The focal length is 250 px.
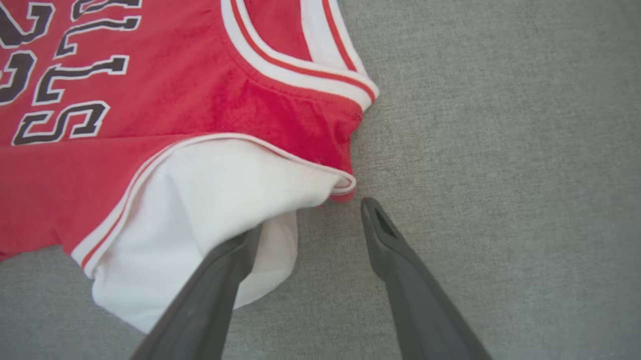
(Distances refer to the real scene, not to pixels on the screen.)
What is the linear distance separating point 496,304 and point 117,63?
0.242m

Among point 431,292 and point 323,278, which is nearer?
point 431,292

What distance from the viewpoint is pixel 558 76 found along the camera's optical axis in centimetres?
12.2

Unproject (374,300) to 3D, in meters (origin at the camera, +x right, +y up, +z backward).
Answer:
(0.027, -0.059, -0.117)

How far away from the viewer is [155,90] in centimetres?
13.3

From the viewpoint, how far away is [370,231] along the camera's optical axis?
0.090 m

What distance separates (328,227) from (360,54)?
0.093 m

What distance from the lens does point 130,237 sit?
106 millimetres

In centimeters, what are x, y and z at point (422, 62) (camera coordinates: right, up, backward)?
(5.4, 6.1, -12.8)

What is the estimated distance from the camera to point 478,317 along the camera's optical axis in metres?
0.115

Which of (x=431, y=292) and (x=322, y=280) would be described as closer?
(x=431, y=292)

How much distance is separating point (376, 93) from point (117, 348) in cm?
19.4

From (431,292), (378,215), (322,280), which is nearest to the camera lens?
(431,292)

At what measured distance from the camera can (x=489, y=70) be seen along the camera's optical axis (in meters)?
0.124

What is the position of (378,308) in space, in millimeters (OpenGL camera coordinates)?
(28, -63, -117)

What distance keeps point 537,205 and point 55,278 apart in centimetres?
25.7

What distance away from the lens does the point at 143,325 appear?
108mm

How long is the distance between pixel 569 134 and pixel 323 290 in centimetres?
14.4

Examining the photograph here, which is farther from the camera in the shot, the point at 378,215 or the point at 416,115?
the point at 416,115

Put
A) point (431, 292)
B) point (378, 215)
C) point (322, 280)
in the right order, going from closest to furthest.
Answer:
point (431, 292) → point (378, 215) → point (322, 280)

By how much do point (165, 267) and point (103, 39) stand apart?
147mm

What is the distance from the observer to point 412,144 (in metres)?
0.122

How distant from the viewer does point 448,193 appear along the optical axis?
11.8 cm
